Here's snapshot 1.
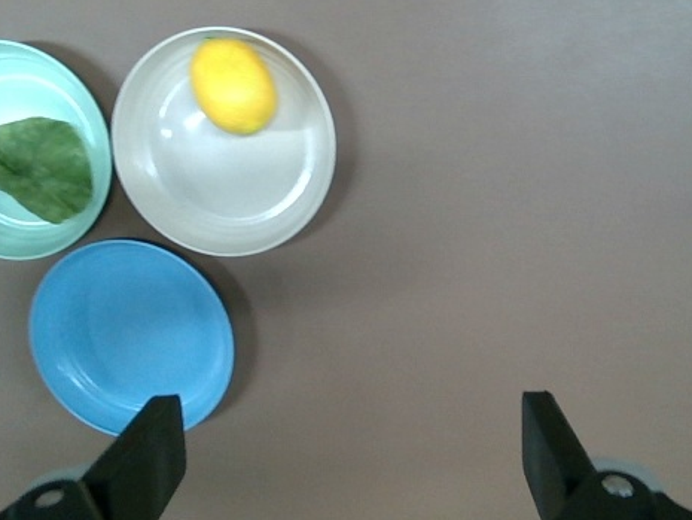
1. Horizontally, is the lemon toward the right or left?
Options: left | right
left
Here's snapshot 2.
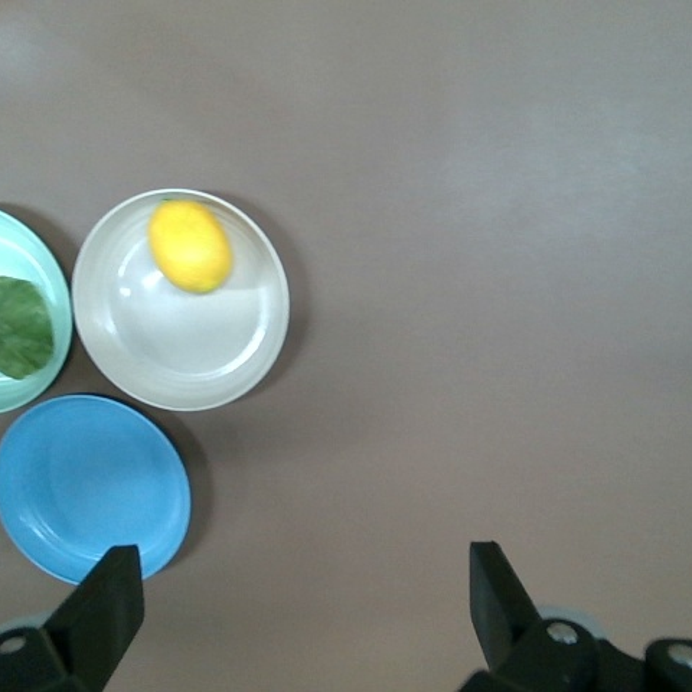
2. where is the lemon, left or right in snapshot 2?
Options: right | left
left
